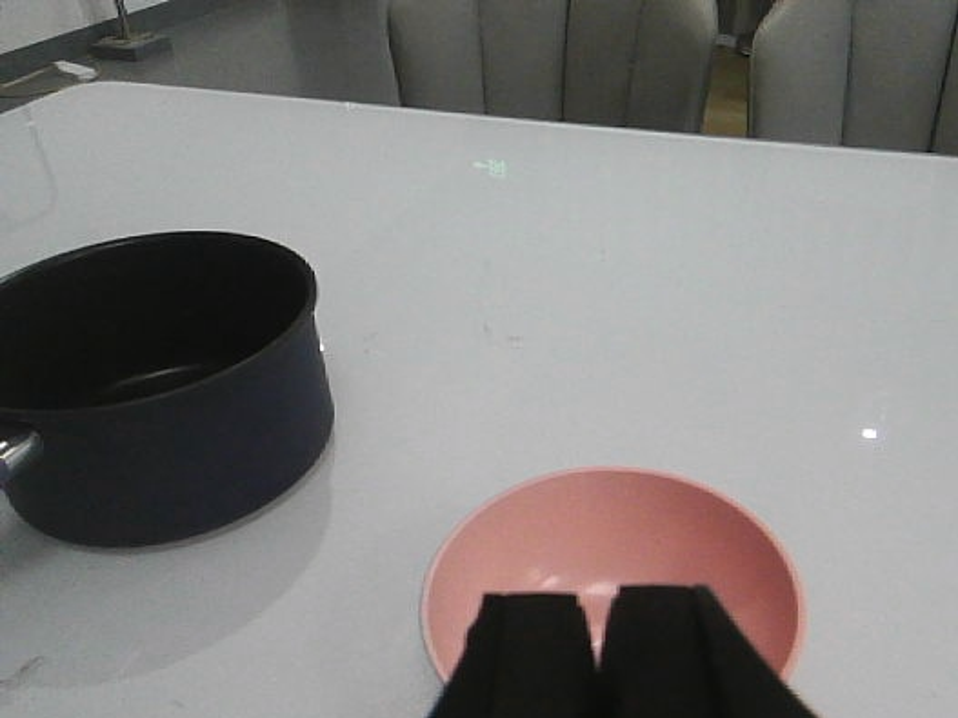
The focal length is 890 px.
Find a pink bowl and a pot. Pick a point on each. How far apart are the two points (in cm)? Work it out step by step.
Pink bowl: at (584, 531), depth ≈ 37.3 cm
Pot: at (168, 398), depth ≈ 36.6 cm
Offset across the image ≈ 17.8 cm
Depth offset = 37.3 - 36.6 = 0.7 cm
Straight-line distance = √(offset across the image² + depth offset²) = √(17.8² + 0.7²) = 17.8 cm
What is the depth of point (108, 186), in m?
0.776
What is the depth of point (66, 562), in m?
0.410
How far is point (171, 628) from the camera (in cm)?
37.9
